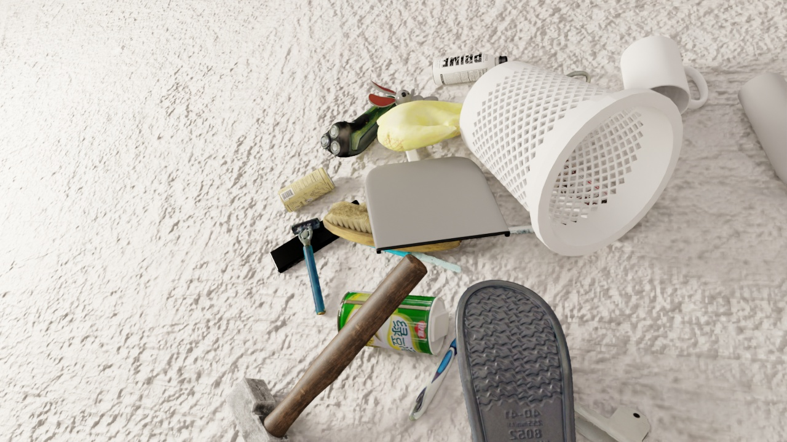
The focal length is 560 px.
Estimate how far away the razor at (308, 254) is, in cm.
77.5
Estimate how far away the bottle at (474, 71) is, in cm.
88.8
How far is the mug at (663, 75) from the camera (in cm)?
75.1
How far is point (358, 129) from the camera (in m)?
0.850
